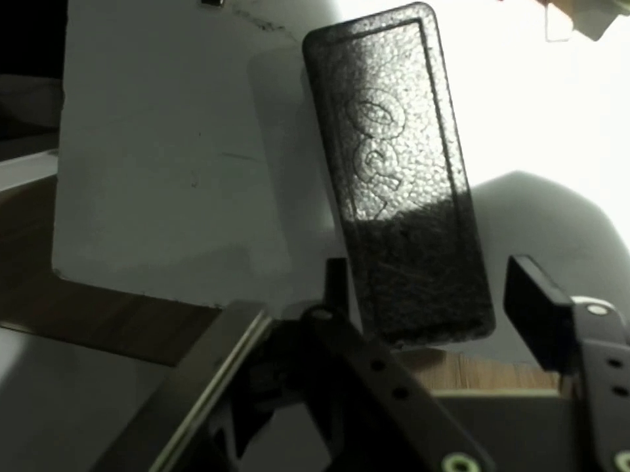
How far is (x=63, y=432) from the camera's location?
36.4 centimetres

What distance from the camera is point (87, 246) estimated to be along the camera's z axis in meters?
0.24

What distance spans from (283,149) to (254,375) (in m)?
0.13

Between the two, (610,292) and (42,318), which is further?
(42,318)

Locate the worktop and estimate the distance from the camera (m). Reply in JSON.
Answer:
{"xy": [144, 164], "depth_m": 0.232}

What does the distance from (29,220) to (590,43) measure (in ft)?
2.47

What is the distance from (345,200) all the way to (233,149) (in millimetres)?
65

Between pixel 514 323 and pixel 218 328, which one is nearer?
pixel 218 328

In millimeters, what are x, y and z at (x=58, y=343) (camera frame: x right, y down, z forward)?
(-237, 100, 464)

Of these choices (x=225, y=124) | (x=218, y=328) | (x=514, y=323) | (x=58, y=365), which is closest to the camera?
(x=218, y=328)

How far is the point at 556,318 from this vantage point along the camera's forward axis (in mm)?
127

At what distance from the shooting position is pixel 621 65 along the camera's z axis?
18.3cm

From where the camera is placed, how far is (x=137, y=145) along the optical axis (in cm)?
23.3

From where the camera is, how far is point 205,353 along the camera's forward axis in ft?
0.35

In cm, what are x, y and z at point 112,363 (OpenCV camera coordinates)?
(-17.9, 11.4, 44.2)

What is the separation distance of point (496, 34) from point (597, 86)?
0.149 ft

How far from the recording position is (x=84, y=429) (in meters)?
0.37

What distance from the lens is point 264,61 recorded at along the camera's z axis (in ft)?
0.71
